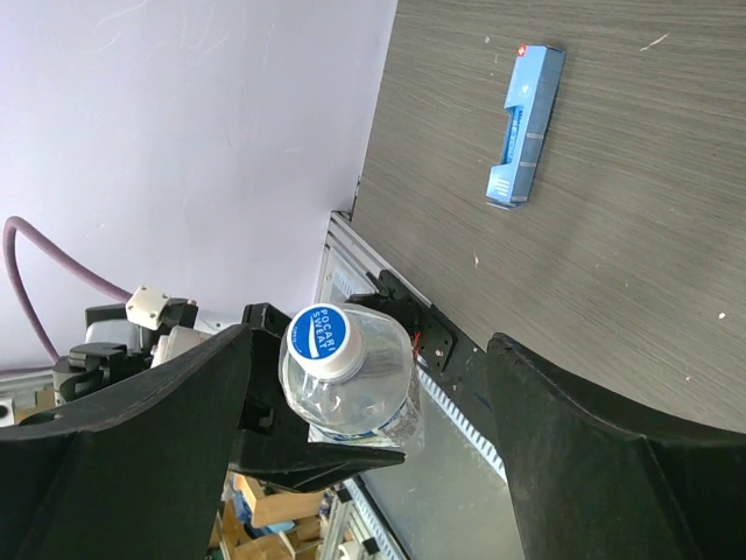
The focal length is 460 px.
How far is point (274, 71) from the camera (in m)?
0.73
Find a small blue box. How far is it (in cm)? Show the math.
Position in the image: (537, 70)
Edge pixels: (502, 206), (544, 46)
Apparent size = √((544 - 502)² + (206 - 46)²) = 165 px
Real size ≈ 16.4 cm
Distance = focal length · real size / apparent size = 460 · 16.4 / 165 = 45.7 cm
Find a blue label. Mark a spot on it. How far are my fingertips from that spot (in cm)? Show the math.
Where the fingertips would meet: pixel (366, 334), depth ≈ 14.9 cm
Blue label: pixel (319, 329), depth ≈ 19.9 cm
Ahead = object depth - fingertip depth = 19.9 - 14.9 = 5.0 cm
Right of the fingertips ≈ -2.1 cm
Down from the fingertips ≈ 0.4 cm
Total distance = √(ahead² + right² + down²) = √(5.0² + (-2.1)² + 0.4²) = 5.4 cm
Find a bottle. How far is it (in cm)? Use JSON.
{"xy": [347, 372], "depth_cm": 20.4}
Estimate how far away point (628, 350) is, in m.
0.43
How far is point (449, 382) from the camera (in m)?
0.65
